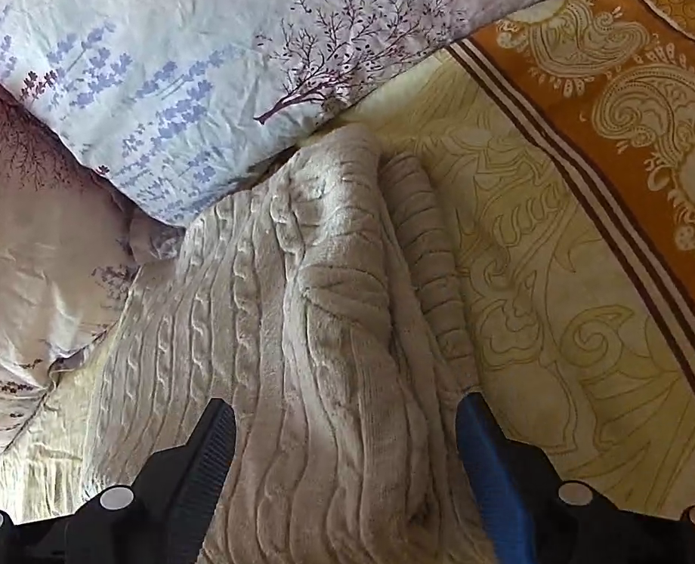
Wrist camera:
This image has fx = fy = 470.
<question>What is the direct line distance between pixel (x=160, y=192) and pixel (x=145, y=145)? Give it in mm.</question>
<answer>approx 45 mm</answer>
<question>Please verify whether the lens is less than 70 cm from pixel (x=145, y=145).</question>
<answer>Yep</answer>
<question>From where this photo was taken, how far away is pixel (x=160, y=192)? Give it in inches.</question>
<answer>That's 12.8 in.</answer>
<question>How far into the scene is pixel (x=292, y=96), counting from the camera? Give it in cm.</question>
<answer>I'd estimate 26.4 cm.</answer>
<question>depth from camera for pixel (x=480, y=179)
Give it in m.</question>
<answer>0.210 m or so.</answer>
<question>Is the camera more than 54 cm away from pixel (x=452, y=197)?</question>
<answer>Nope</answer>
